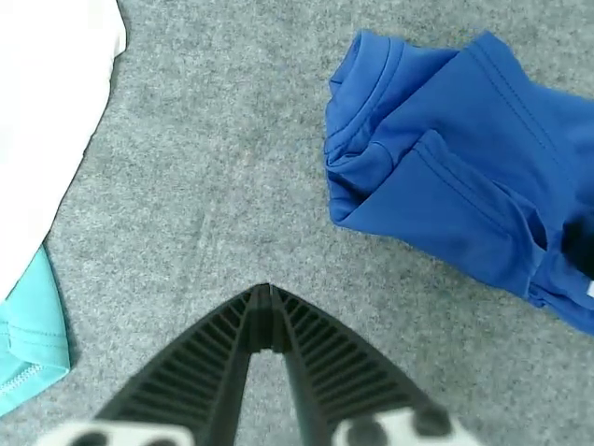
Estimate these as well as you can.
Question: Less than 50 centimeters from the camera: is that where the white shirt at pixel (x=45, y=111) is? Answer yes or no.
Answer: yes

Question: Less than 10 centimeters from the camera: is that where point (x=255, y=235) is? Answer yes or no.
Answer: no

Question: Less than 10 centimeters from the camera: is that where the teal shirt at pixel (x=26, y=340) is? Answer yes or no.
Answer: no

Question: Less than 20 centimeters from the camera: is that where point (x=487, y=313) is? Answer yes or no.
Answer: no

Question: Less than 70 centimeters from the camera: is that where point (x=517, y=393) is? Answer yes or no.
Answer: yes

